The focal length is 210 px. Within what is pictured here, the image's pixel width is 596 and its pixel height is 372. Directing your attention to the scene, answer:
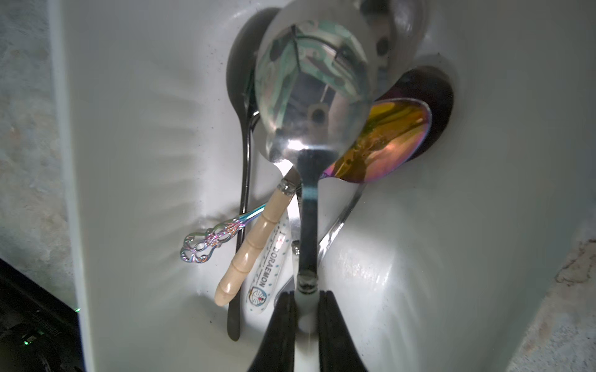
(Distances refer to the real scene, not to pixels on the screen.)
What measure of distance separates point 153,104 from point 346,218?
0.129m

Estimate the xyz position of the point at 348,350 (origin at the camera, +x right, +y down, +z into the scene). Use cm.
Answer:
(1.4, 4.6, 6.2)

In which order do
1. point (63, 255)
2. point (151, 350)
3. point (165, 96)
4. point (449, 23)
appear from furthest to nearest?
point (63, 255) > point (151, 350) > point (165, 96) > point (449, 23)

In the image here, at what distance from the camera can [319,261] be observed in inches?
5.30

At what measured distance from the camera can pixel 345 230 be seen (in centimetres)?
12.9

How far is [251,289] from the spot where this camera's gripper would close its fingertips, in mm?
68

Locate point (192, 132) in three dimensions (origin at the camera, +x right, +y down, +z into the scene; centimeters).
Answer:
(-6.7, -2.9, 12.7)

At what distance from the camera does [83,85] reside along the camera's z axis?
0.100 metres

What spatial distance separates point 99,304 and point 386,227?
17.7cm

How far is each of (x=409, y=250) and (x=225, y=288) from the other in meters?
0.125

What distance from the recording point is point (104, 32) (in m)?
0.102

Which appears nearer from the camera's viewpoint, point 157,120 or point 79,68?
point 79,68

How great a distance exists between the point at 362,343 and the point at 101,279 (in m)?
0.171

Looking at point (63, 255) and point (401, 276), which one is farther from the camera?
point (63, 255)

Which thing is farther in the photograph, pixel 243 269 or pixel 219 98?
pixel 243 269

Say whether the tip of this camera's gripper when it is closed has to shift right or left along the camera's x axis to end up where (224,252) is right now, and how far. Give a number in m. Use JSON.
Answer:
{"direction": "left", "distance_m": 0.055}

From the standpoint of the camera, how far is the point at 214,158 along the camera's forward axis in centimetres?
13.0

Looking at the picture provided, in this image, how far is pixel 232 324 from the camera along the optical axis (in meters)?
0.158

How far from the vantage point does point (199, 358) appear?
0.494 ft

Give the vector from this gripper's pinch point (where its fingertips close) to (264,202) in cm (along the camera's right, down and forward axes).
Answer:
(-2.4, -3.9, 3.6)

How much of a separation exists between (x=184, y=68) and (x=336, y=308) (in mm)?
137

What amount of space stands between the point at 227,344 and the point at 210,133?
14.6 cm

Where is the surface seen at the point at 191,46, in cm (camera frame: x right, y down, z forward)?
(-6.0, -7.0, 11.3)

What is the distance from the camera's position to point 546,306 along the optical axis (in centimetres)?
11.9

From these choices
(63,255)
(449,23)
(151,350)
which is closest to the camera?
(449,23)

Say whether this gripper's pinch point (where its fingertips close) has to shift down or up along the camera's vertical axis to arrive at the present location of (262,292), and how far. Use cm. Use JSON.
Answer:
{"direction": "down", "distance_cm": 2.1}

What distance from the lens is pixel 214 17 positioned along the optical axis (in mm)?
108
